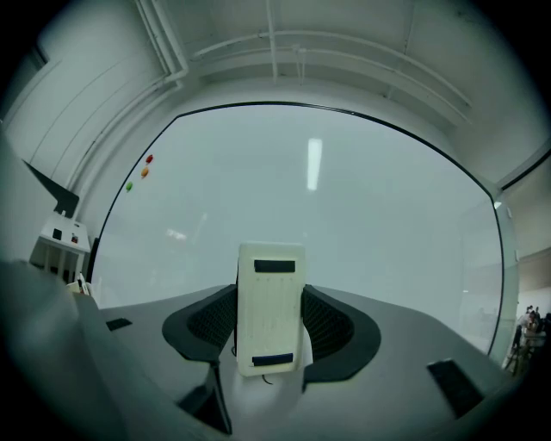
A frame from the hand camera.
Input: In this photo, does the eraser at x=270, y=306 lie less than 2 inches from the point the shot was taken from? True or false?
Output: false
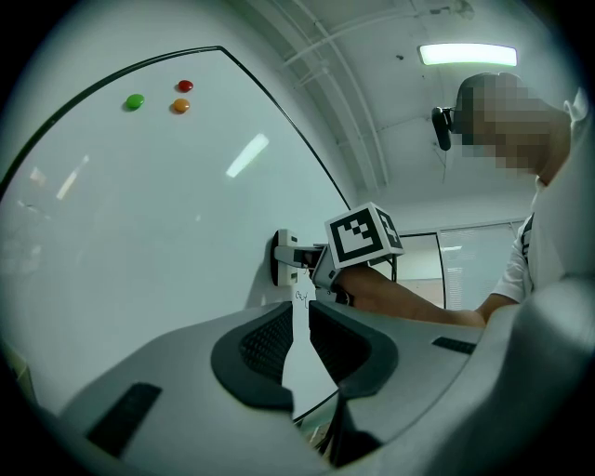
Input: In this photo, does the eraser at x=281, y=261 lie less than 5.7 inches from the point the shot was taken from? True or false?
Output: false
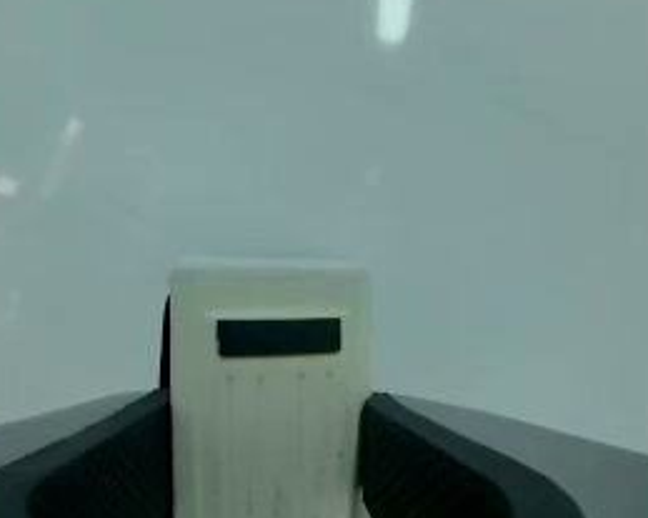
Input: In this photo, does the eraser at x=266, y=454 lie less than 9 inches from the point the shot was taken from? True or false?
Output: true
